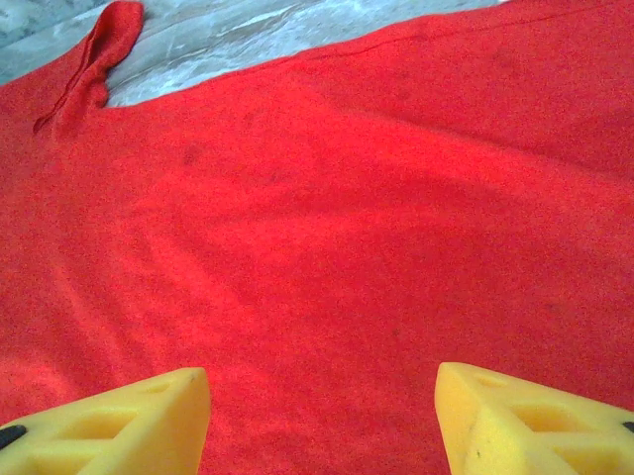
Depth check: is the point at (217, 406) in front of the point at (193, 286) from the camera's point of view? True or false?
true
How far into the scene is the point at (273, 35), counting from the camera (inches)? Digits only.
11.0
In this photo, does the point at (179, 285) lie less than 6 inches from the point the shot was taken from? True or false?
false
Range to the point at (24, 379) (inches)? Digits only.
9.3
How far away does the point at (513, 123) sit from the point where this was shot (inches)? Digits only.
7.4
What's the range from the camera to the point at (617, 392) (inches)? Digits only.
5.3
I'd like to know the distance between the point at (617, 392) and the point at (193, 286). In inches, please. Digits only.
7.7
